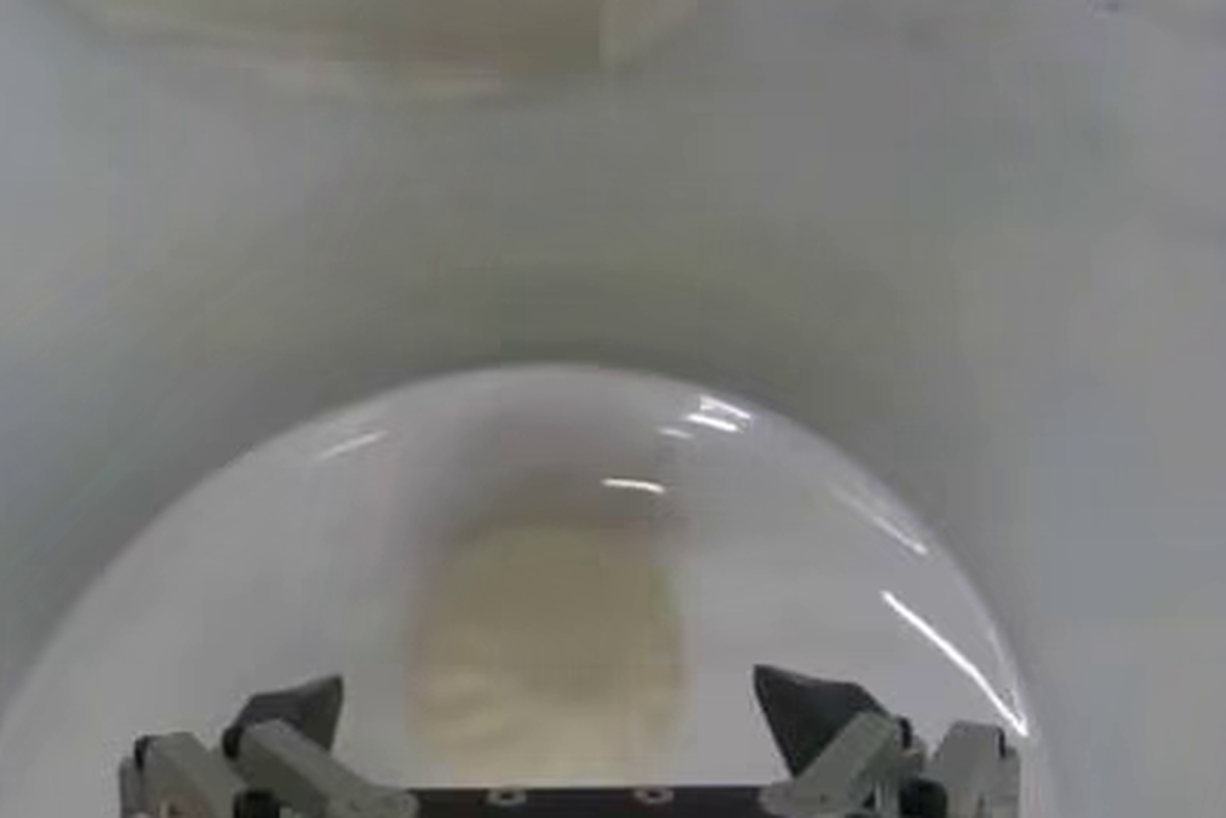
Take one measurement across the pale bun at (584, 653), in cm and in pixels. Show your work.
Actual span ≈ 7.8 cm
Edges: (416, 653), (680, 653)
Span in the image = 680 - 416 = 264 px
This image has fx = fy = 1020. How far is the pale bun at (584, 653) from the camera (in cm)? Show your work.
Depth = focal length * actual span / span in the image = 1020 * 7.8 / 264 = 30.1 cm
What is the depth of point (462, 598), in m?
0.285
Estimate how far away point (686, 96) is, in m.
0.310
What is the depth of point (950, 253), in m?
0.327
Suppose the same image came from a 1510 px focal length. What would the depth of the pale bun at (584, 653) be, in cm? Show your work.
Depth = focal length * actual span / span in the image = 1510 * 7.8 / 264 = 44.6 cm
